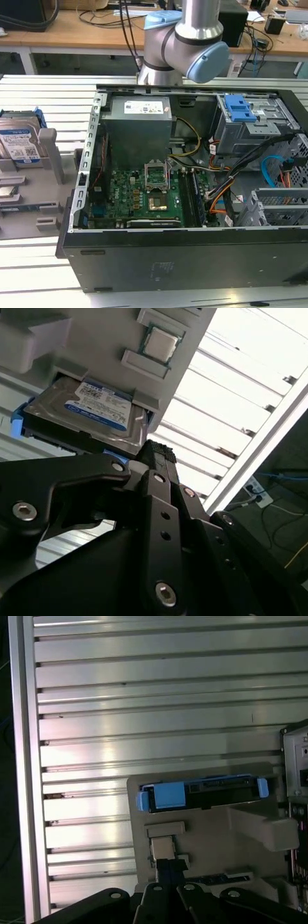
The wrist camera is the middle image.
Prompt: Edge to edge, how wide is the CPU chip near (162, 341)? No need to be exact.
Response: approximately 3 cm

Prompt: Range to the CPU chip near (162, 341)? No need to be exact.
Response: approximately 30 cm

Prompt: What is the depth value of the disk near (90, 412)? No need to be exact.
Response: approximately 25 cm

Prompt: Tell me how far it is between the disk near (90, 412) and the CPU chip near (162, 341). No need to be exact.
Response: approximately 13 cm

